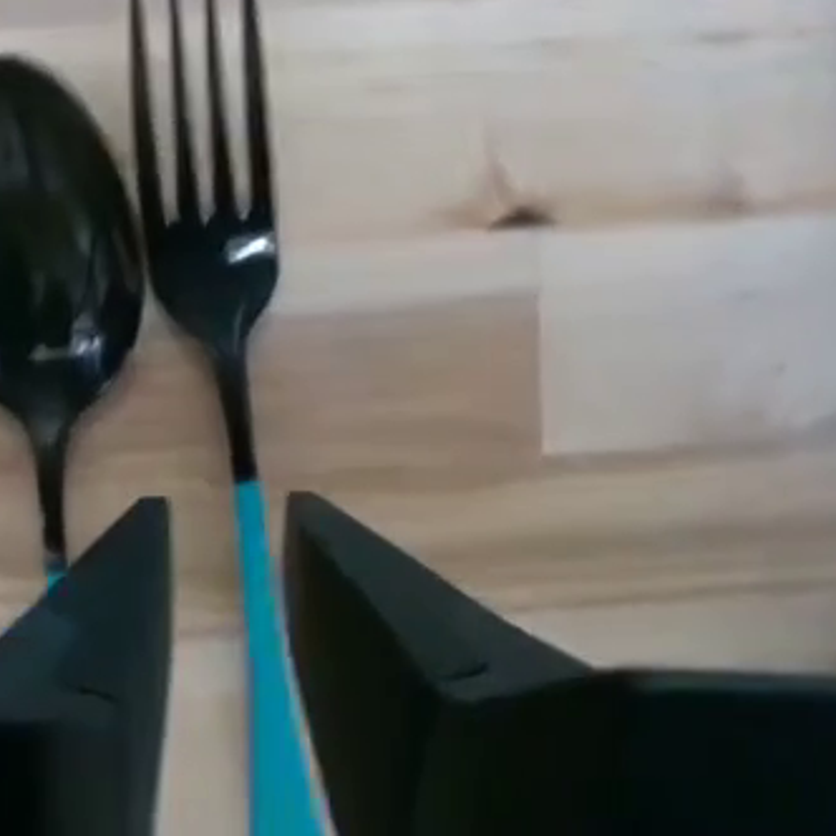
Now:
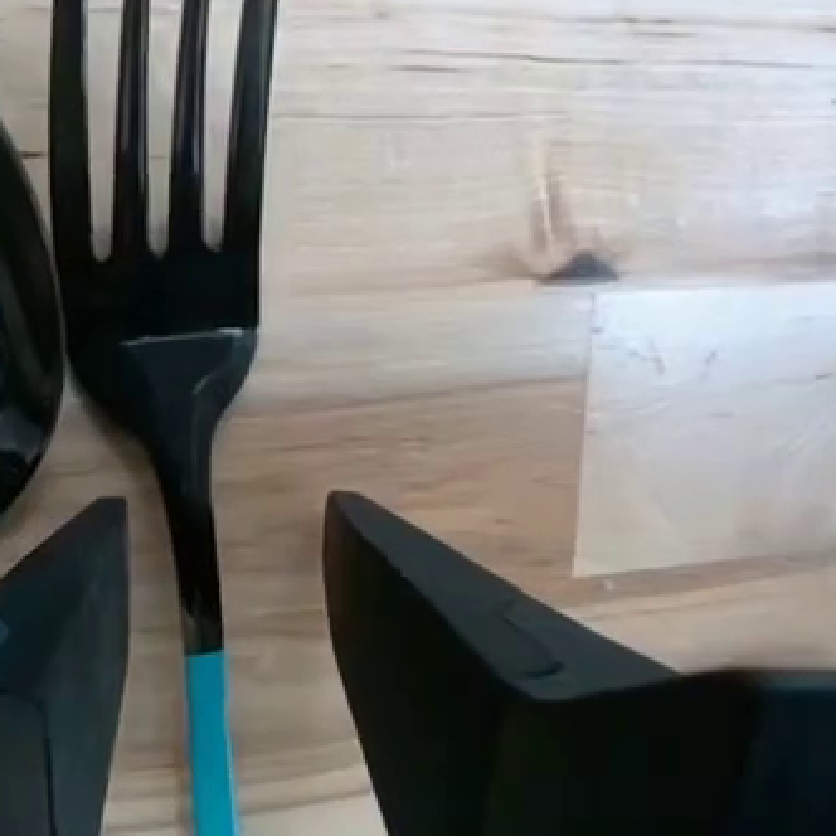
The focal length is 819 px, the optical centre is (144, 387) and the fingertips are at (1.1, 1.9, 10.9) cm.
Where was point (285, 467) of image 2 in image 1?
[303, 362]
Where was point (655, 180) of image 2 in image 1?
[576, 154]
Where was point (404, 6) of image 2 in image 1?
[372, 49]
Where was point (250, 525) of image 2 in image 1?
[278, 404]
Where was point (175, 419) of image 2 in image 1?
[221, 327]
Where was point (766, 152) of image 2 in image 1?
[663, 130]
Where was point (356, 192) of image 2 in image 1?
[347, 172]
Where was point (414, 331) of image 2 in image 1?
[395, 265]
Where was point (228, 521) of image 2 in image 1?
[262, 403]
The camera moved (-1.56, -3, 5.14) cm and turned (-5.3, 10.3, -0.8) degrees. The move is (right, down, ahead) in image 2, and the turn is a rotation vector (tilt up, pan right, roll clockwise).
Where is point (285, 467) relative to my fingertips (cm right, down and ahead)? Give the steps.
In image 1: (303, 362)
Lens distortion: small
With the camera's turn undone = (303, 362) rotated by (5.3, -10.3, 0.8) degrees = (155, 288)
Disparity in y = 288 - 467 = -179 px
Pixels from centre = 288 - 387 = -99 px
Depth = (focal length * move down - pixels from centre * move ahead) / disparity = (819 * (-3) - (-99) * 5.14) / (-179) = (-2457 - (-508.86)) / (-179) = -1948.14 / (-179) = 10.9 cm
Right of the camera = (x - centre x) * depth / focal length = (285 - 144) * 10.9 / 819 = 1.9 cm
Down from the camera = (y - centre y) * depth / focal length = (467 - 387) * 10.9 / 819 = 1.1 cm
From the fingertips = (right, down, depth) - fingertips = (1.9, 1.1, 10.9) - (1.1, 1.9, 10.9) = (0.8, -0.8, 0.0) cm
Between the fingers? yes
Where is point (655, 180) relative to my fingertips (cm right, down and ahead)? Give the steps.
In image 1: (576, 154)
Lens distortion: small
With the camera's turn undone = (576, 154) rotated by (5.3, -10.3, 0.8) degrees = (415, 95)
Disparity in x = 415 - 655 = -240 px
Pixels from centre = 415 - 144 = 271 px
Depth = (focal length * move right - pixels from centre * move ahead) / disparity = (819 * (-1.56) - 271 * 5.14) / (-240) = (-1277.64 - 1392.94) / (-240) = -2670.58 / (-240) = 11.1 cm
Right of the camera = (x - centre x) * depth / focal length = (655 - 144) * 11.1 / 819 = 6.9 cm
Down from the camera = (y - centre y) * depth / focal length = (180 - 387) * 11.1 / 819 = -2.8 cm
From the fingertips = (right, down, depth) - fingertips = (6.9, -2.8, 11.1) - (1.1, 1.9, 10.9) = (5.8, -4.7, 0.2) cm
Between the fingers? no
